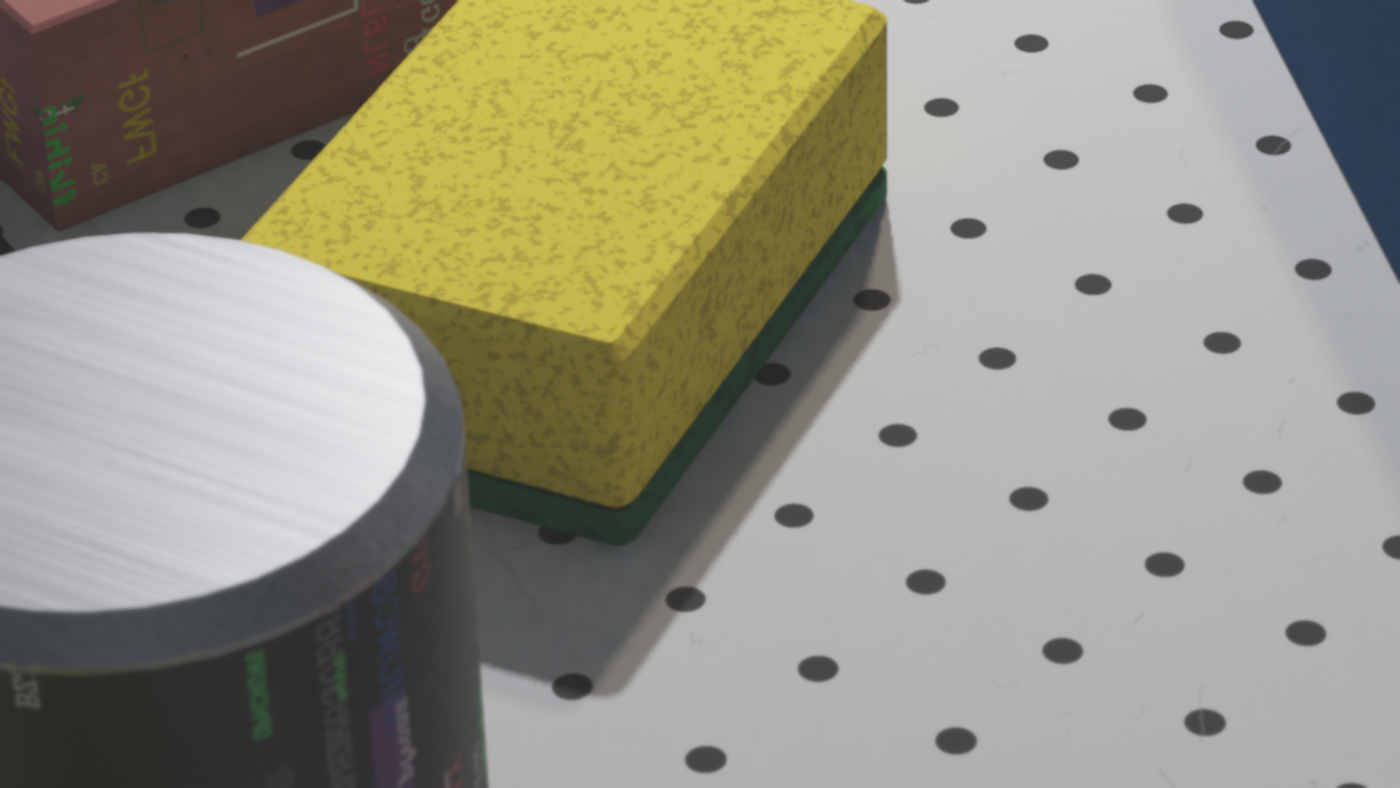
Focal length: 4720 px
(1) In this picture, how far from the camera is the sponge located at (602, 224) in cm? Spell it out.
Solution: Sixty-six centimetres
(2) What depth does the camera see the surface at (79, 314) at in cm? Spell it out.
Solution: Fifty-two centimetres
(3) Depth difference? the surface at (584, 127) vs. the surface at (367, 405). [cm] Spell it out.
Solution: Eighteen centimetres
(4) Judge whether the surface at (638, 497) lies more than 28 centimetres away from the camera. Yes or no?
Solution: Yes
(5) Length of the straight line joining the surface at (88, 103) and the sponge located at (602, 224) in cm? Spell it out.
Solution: Ten centimetres
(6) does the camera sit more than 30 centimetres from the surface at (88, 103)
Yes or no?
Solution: Yes
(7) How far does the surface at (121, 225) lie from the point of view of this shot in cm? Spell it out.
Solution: Seventy-two centimetres
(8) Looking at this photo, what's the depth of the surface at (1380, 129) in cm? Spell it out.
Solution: Seventy centimetres
